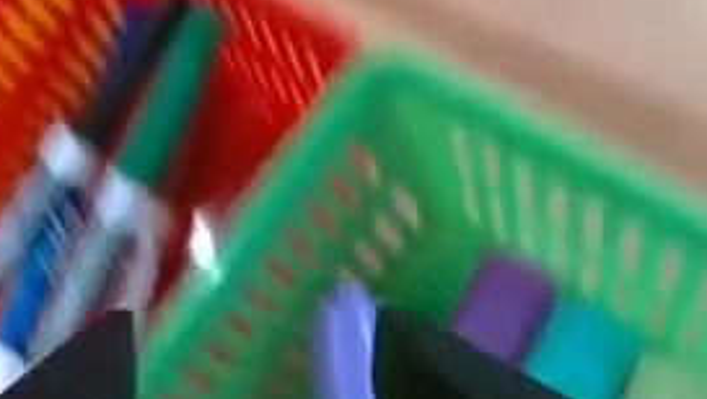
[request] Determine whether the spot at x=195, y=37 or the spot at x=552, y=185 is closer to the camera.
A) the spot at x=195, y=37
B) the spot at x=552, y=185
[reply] B)
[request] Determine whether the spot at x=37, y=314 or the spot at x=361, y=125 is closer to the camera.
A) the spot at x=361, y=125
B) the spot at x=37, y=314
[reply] A)
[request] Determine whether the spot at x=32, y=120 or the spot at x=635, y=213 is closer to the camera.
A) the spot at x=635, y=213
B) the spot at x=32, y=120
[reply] A)
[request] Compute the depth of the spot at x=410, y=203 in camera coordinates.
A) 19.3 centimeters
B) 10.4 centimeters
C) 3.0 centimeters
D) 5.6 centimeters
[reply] A)
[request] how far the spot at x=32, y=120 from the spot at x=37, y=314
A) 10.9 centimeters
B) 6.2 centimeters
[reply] B)
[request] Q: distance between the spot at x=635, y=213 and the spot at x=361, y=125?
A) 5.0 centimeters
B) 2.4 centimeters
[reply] A)
